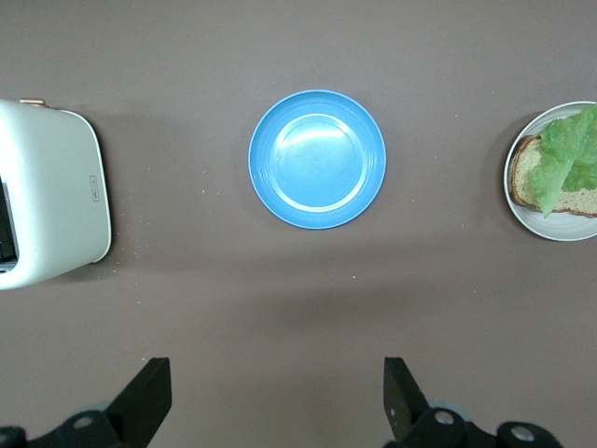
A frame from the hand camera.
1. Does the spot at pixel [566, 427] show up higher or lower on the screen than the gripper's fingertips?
The spot at pixel [566, 427] is lower in the camera image.
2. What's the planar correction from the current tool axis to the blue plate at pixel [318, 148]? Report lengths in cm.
Aligning the claw with the blue plate at pixel [318, 148] in gripper coordinates takes 3.5 cm right and 14.6 cm up.
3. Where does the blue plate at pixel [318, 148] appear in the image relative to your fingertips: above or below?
The blue plate at pixel [318, 148] appears above the fingertips in the image.
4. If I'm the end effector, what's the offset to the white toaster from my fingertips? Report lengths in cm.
Estimate: 29.3 cm left, 5.7 cm up and 28.1 cm forward.
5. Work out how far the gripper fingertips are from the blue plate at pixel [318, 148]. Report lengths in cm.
It measures 41.6 cm.
